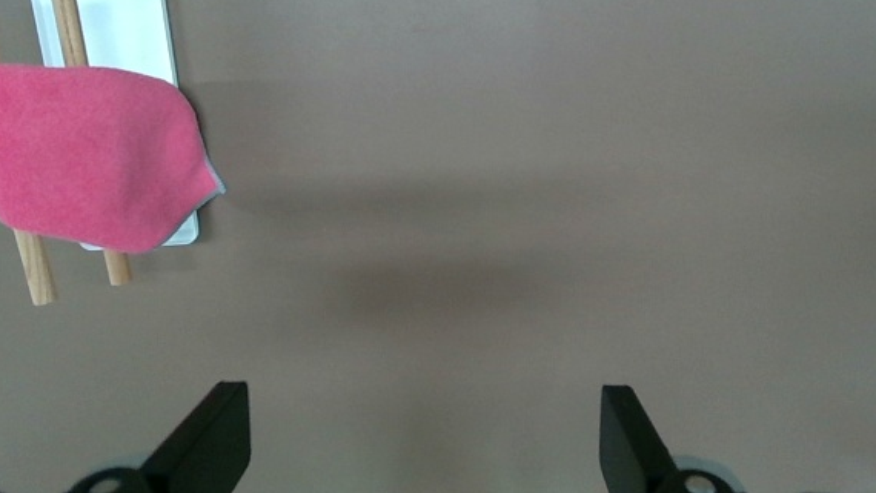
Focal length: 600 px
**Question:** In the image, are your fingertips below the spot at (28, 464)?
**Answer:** no

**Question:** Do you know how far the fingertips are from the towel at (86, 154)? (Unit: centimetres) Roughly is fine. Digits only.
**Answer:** 37

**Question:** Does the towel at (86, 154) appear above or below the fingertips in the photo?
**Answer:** above

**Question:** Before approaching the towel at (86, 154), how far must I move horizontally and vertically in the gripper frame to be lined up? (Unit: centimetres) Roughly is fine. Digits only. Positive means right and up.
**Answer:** [-26, 5]

